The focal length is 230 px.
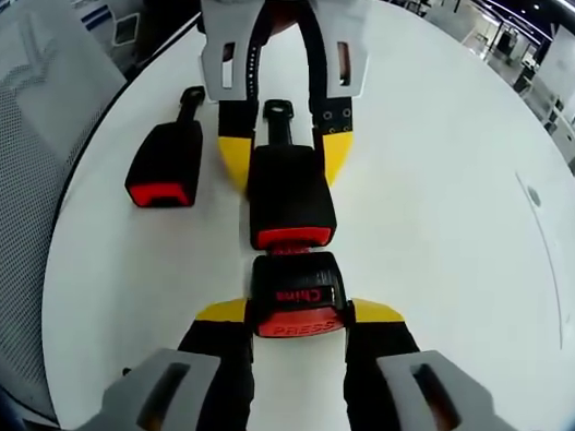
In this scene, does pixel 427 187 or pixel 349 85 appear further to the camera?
pixel 427 187

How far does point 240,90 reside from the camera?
112 millimetres

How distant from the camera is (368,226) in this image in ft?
0.557

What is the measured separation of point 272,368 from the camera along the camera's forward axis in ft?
0.378

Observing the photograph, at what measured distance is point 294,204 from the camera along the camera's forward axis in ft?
0.433

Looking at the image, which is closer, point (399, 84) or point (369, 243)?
point (369, 243)

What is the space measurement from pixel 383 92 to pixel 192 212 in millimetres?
286

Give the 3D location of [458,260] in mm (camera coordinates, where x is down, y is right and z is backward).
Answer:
(42, 152, -162)

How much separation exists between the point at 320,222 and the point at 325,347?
0.255ft

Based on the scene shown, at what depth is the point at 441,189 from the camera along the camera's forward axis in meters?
0.200

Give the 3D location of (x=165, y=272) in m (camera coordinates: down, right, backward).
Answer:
(0.038, -0.081, -0.136)

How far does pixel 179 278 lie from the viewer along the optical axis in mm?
135

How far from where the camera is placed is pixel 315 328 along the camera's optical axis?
110mm

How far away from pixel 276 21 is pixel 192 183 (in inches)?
4.86

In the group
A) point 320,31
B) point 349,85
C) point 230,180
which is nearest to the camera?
point 320,31

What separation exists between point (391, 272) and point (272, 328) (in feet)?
0.312

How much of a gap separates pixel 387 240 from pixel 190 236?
145mm

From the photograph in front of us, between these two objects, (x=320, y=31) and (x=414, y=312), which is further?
(x=414, y=312)

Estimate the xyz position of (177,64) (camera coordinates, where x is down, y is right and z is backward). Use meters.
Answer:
(-0.231, -0.173, -0.273)

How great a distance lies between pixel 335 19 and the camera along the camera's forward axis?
0.090 m

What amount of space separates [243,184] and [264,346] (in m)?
0.103

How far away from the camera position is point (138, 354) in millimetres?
105

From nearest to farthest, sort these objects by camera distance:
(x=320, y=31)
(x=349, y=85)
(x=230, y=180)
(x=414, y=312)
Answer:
(x=320, y=31) < (x=349, y=85) < (x=414, y=312) < (x=230, y=180)
